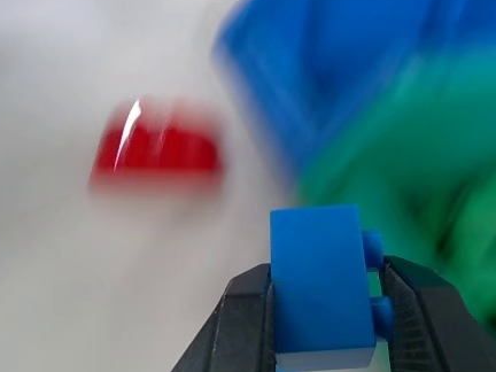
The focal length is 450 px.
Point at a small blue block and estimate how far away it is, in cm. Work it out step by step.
Pixel: (318, 302)
Edges: (325, 206), (336, 369)
Apparent size = sqrt((336 - 325)^2 + (369 - 206)^2) = 163 px
Physical size ≈ 3.5 cm
Depth = focal length * physical size / apparent size = 450 * 3.5 / 163 = 9.7 cm
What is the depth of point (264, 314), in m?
0.075
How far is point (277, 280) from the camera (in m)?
0.093
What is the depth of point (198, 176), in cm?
22.7
